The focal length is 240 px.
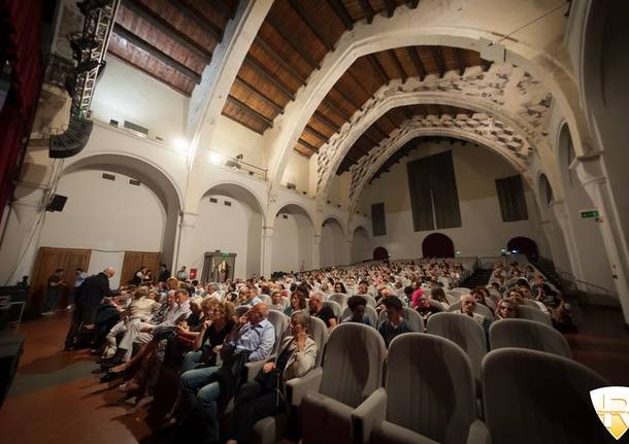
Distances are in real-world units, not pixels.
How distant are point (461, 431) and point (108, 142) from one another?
9.53m

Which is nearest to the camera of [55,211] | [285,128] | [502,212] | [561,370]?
[561,370]

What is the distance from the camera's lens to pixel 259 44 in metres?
8.53

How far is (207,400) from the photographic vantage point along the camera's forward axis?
188cm

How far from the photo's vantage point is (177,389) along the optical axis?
8.63 ft

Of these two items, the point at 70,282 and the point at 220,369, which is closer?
the point at 220,369

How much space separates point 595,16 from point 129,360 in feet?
26.9

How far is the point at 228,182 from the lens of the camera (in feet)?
32.6

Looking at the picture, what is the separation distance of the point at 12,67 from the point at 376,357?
521 centimetres

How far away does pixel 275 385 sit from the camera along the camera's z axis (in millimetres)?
2004

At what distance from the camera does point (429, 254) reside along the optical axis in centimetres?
1778

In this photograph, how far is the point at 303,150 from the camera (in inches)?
559

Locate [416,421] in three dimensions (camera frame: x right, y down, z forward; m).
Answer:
(0.61, 1.21, 1.42)

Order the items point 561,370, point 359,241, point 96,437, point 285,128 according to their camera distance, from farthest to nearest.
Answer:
point 359,241
point 285,128
point 96,437
point 561,370

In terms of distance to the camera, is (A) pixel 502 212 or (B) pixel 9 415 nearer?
(B) pixel 9 415

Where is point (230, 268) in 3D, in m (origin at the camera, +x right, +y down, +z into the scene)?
(-3.87, 2.14, 10.84)

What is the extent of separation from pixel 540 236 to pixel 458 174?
6197mm

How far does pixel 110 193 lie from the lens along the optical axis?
8.02 metres

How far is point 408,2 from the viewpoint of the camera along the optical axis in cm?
709

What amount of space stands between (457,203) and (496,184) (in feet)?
8.41

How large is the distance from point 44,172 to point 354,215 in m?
16.2

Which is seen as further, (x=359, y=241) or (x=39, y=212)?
(x=359, y=241)

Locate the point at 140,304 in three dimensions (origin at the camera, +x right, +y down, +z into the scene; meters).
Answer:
(-2.60, 1.23, 3.53)
